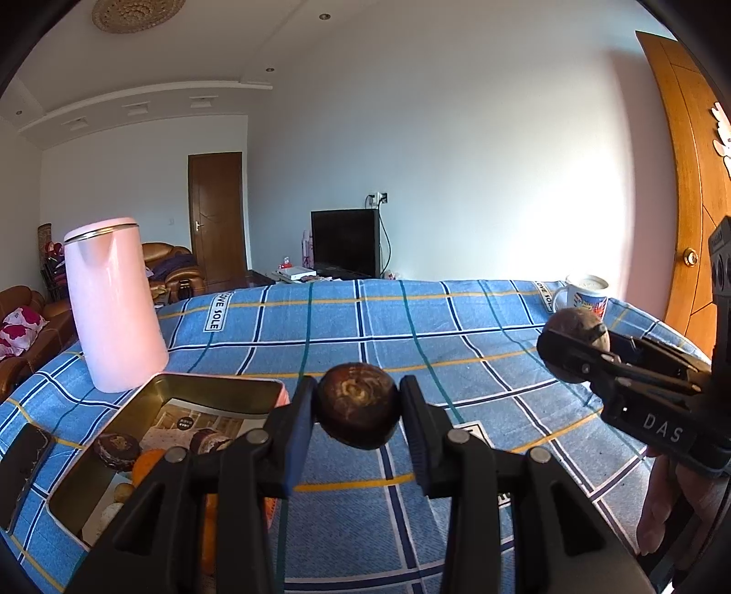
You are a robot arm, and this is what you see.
Measure the width of the small dark round fruit at (x=357, y=405) from the image. I need it in mm.
=> ~35 mm.
I'd like to know which is nearer the camera: the worktop at (x=457, y=329) or the open tin at (x=215, y=389).
=> The open tin.
